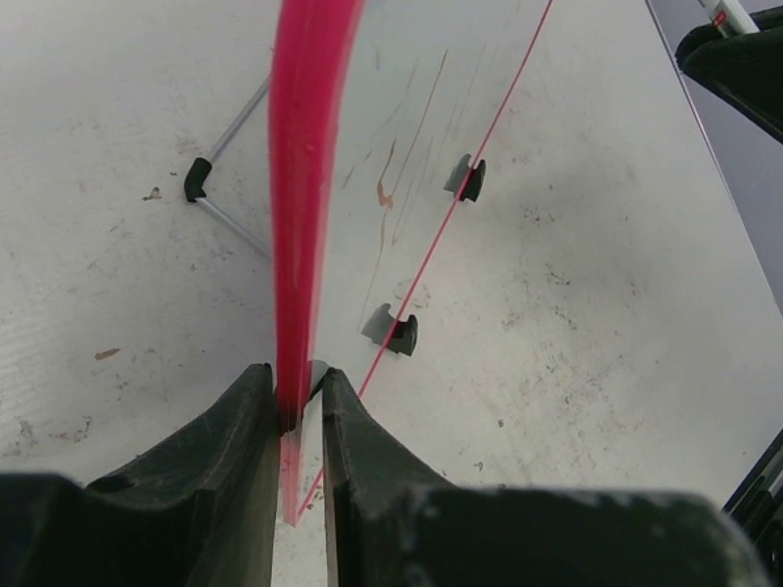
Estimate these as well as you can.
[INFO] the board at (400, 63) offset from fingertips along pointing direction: 34.1 cm
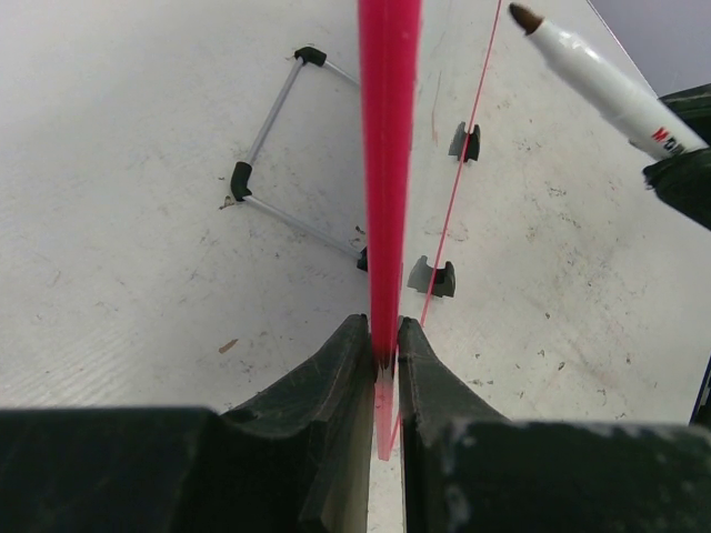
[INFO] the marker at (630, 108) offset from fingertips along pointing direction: 1.1 cm
